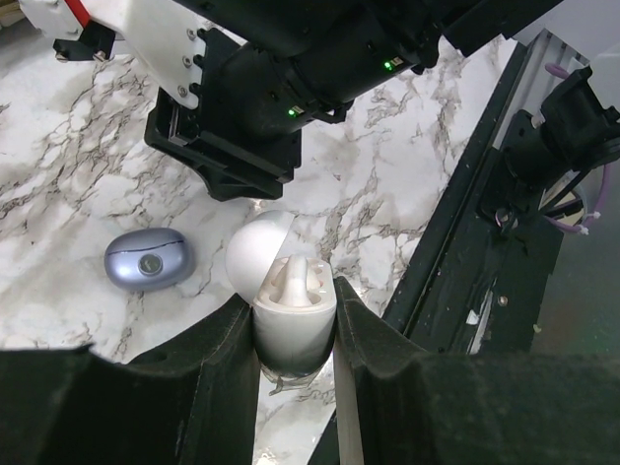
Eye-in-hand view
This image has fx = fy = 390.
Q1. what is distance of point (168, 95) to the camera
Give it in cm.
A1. It's 21.2cm away.

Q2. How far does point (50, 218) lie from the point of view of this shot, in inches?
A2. Maybe 12.2in.

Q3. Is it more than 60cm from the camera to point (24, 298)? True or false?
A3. false

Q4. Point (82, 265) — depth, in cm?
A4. Maybe 30.2cm.

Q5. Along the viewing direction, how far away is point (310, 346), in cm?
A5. It's about 10.5cm away.

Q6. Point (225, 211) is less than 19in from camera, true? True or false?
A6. true

